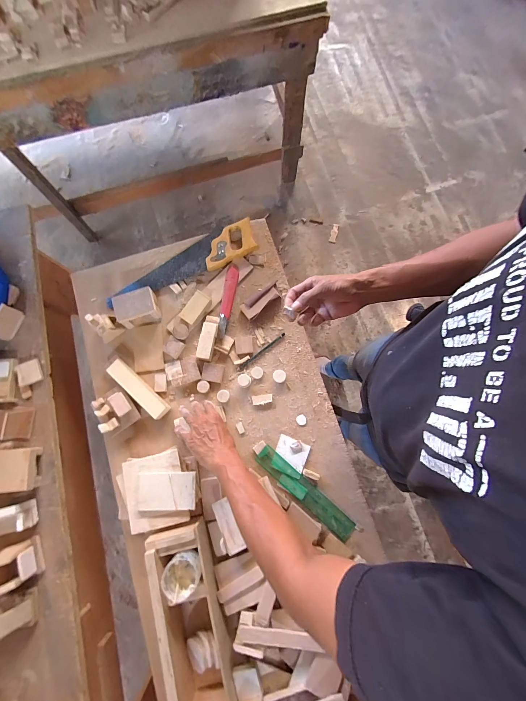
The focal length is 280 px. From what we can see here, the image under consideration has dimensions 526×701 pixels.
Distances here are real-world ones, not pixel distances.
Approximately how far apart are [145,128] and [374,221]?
140.5 centimetres

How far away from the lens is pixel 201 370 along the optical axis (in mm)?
671

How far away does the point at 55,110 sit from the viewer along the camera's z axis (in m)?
0.967

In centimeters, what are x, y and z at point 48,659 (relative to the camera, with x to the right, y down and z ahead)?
(-42.5, 61.3, 55.8)

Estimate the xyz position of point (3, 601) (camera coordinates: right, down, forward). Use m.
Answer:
(-0.494, 0.478, 0.535)

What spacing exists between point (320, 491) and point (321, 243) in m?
1.301

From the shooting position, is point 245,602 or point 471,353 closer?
point 471,353

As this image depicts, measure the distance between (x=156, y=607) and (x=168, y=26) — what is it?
154.6 centimetres

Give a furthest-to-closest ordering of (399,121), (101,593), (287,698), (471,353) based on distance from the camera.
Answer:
1. (399,121)
2. (101,593)
3. (287,698)
4. (471,353)

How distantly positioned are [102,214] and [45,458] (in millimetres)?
1345

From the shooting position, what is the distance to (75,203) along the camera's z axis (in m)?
1.334

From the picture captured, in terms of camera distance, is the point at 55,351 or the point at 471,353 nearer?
the point at 471,353

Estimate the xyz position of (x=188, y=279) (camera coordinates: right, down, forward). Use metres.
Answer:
(-0.189, -0.181, 0.712)

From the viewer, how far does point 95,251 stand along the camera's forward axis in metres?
1.574

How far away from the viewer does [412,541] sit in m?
1.243

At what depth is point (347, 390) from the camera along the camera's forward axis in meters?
1.408

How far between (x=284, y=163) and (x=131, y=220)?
90.6 cm

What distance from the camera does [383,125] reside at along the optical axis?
64.41 inches

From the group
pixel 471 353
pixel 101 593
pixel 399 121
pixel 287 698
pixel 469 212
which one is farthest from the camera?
pixel 399 121

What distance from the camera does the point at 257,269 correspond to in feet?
2.356

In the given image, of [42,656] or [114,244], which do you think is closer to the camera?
[42,656]

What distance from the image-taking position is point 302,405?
25.72 inches

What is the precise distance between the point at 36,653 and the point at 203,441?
1.808 feet
